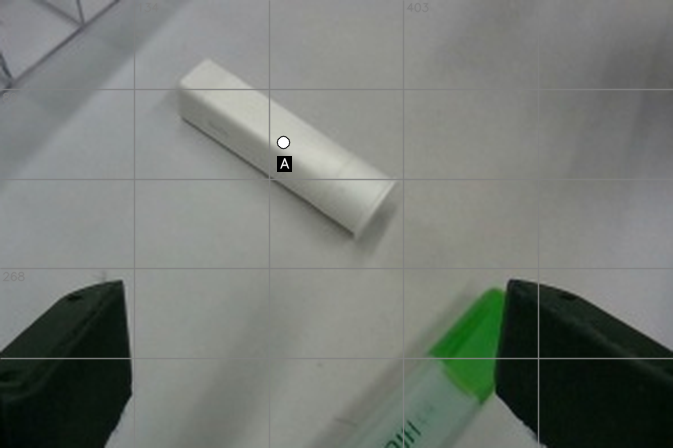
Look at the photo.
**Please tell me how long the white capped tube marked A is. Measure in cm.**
Approx. 8.8 cm.

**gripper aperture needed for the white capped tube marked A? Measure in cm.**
Approx. 2.4 cm.

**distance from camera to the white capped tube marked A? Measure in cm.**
Approx. 18.0 cm.

